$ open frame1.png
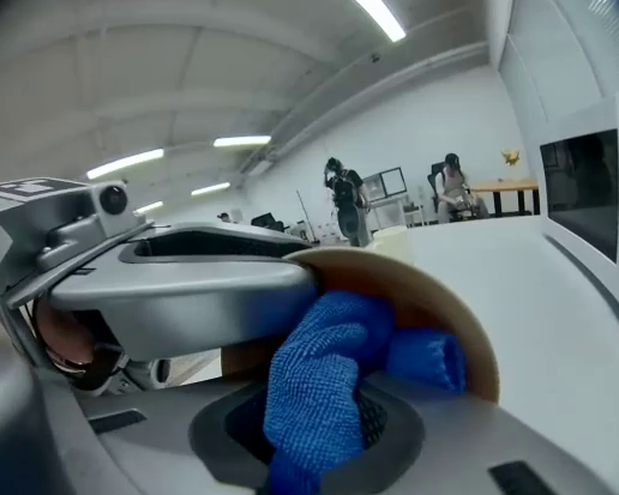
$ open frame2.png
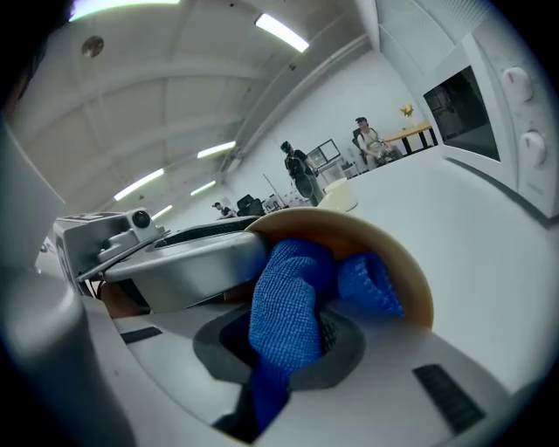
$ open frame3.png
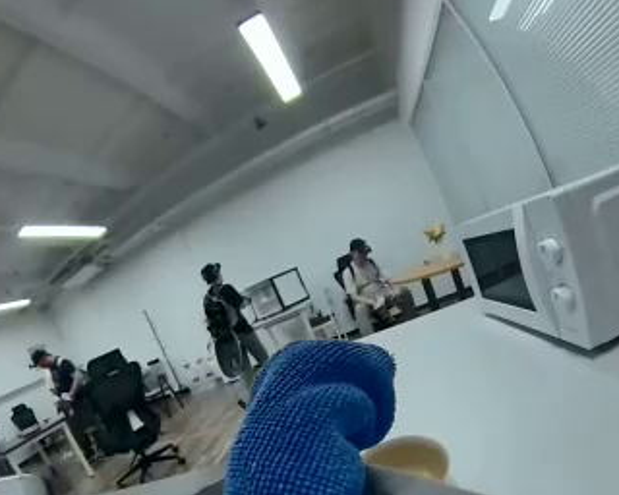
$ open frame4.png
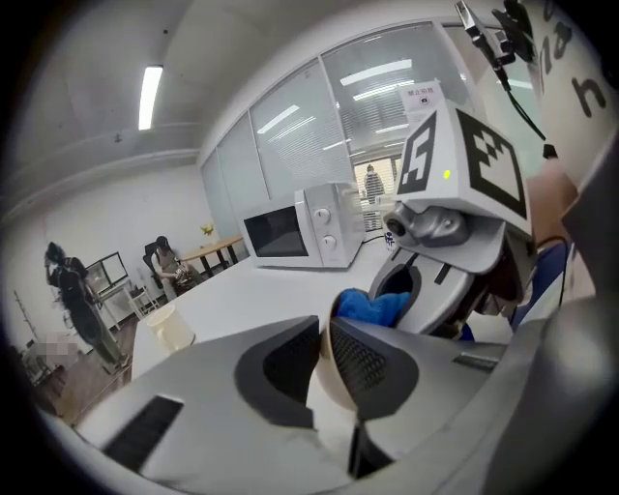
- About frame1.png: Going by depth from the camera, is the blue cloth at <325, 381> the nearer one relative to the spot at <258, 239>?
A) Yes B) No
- A
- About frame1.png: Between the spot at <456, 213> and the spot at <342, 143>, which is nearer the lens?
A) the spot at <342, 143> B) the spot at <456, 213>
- B
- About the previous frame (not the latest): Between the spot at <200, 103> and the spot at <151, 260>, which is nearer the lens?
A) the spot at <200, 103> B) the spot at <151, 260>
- A
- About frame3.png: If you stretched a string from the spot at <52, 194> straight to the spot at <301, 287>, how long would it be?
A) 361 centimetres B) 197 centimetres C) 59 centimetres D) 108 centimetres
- A
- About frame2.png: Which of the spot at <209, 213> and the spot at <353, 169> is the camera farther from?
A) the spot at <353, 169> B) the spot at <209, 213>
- B
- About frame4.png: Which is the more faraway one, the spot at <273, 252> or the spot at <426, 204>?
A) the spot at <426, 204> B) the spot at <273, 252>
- B
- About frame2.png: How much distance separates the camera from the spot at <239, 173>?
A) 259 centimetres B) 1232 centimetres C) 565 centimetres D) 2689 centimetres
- C
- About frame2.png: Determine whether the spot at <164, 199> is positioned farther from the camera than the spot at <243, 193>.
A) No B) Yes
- A
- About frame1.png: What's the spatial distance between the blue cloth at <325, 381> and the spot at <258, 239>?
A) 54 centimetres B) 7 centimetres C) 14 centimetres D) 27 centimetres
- B
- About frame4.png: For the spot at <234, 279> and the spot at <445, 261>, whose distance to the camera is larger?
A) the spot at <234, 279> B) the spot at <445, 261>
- A
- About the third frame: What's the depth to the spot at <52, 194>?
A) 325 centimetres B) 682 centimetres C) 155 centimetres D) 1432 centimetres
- A
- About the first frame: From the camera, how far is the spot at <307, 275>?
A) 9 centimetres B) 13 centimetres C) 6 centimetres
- C
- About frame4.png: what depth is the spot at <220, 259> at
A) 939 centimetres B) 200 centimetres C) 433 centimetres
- B
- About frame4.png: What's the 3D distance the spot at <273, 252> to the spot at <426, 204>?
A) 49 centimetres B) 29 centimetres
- A
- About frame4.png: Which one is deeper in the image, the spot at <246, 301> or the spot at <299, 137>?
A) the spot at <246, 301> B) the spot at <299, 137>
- B
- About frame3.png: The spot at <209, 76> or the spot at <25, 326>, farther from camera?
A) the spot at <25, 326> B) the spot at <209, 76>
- A
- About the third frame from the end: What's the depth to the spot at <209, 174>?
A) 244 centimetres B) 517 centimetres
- B
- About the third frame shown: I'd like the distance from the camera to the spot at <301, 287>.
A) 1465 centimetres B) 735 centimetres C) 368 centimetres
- C
